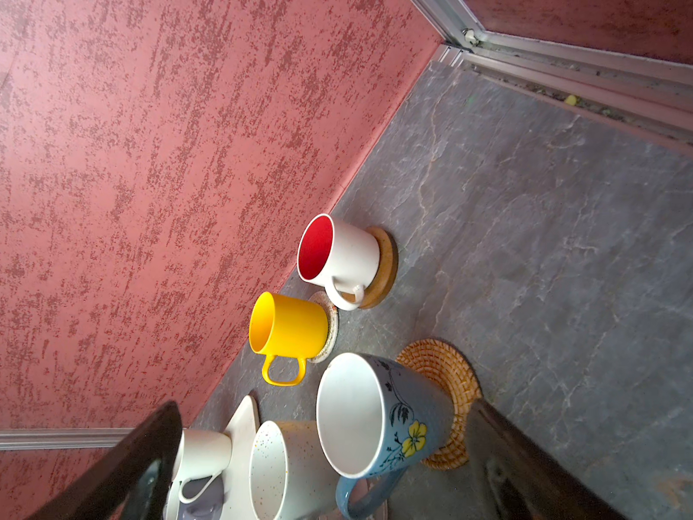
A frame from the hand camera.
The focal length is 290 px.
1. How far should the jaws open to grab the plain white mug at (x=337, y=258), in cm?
11.0
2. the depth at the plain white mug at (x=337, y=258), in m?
0.341
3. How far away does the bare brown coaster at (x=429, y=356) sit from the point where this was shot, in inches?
11.7
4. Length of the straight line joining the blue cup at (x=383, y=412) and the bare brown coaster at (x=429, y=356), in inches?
4.8
